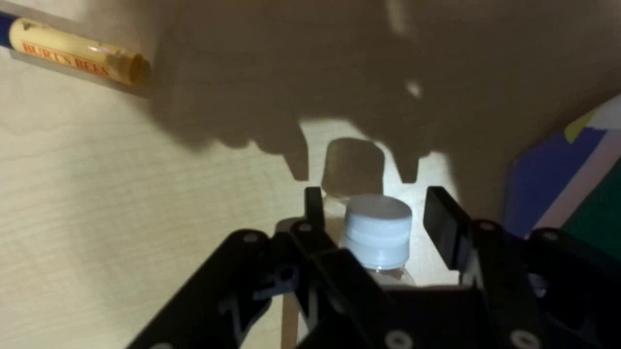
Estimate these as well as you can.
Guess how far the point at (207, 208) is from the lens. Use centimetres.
Approx. 20.6cm
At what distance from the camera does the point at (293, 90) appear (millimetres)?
Approx. 183mm
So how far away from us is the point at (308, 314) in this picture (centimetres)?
Approx. 11.1cm
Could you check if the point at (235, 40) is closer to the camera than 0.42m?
Yes
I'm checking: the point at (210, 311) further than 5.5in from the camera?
No
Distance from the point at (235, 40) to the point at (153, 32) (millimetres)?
Approx. 41mm
